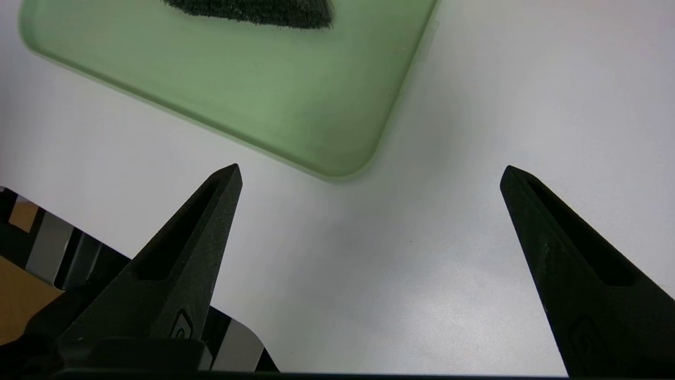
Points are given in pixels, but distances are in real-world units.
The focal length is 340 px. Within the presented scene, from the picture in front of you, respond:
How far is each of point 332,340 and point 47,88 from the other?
36.7 cm

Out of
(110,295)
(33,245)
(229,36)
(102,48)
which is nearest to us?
(110,295)

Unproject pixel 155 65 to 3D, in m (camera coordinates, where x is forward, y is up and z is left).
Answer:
(0.309, 0.115, 0.168)

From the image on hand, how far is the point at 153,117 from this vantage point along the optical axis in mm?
311

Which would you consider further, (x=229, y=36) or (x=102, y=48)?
(x=102, y=48)

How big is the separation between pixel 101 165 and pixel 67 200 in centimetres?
5.3

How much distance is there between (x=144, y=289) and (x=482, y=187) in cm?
23.0

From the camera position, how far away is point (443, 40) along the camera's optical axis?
0.837ft

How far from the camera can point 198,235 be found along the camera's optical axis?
86 mm

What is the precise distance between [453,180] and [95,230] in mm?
331

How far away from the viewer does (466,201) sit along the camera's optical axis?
251mm

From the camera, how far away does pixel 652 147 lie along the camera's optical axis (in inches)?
8.89

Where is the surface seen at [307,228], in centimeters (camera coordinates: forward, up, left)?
(27.7, -3.0, 2.7)

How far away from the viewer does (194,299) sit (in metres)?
0.084

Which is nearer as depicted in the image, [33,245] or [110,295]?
[110,295]

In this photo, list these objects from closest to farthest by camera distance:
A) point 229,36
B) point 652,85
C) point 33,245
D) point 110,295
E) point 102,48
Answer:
1. point 110,295
2. point 652,85
3. point 229,36
4. point 102,48
5. point 33,245

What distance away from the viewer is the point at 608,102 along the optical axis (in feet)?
0.759

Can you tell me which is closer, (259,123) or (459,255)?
(459,255)

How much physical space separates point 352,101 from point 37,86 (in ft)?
1.063

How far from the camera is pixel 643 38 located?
22.7 centimetres

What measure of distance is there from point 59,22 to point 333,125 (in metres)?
0.298

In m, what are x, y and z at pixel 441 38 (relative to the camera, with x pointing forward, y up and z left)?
(0.255, 0.115, -0.076)

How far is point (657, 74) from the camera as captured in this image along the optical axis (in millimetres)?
225
